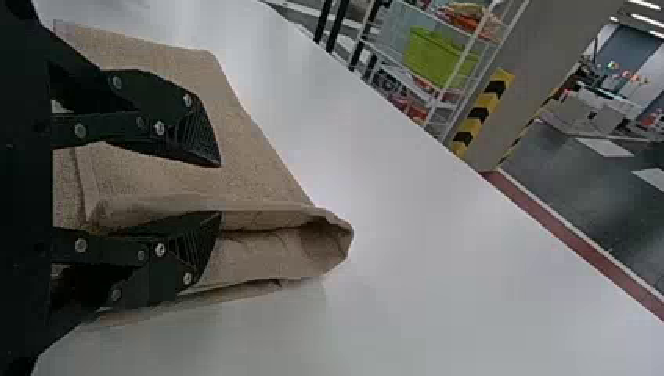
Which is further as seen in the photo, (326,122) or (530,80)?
(530,80)

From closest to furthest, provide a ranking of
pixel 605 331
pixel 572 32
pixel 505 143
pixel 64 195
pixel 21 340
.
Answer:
pixel 21 340
pixel 64 195
pixel 605 331
pixel 572 32
pixel 505 143

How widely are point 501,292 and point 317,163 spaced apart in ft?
0.774

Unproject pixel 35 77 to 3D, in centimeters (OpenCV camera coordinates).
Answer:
(-8.2, -3.0, 9.1)

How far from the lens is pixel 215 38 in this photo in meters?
0.609

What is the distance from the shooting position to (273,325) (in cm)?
21.9

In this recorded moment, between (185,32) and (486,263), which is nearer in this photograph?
(486,263)

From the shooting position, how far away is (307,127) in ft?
1.513

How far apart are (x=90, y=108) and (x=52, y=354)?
12.6cm

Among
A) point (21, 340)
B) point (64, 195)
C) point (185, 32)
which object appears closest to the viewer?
point (21, 340)

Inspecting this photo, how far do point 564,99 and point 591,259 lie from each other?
4.749 meters

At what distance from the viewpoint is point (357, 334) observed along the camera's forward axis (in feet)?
0.778

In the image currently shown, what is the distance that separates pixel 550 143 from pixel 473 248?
518.0cm

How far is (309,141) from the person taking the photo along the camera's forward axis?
432 mm

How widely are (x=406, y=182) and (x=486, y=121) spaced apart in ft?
7.432

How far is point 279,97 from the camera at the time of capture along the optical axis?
506 mm

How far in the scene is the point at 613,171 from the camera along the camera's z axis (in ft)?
15.514

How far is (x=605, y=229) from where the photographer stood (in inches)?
115.02

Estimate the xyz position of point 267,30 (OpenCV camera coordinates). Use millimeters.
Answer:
(-160, -355, 770)

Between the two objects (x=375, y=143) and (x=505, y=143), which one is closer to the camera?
(x=375, y=143)

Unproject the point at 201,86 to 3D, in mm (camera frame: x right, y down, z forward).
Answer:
(-161, -118, 401)

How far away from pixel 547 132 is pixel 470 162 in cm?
347.1

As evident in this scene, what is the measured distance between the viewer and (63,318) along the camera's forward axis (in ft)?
0.359
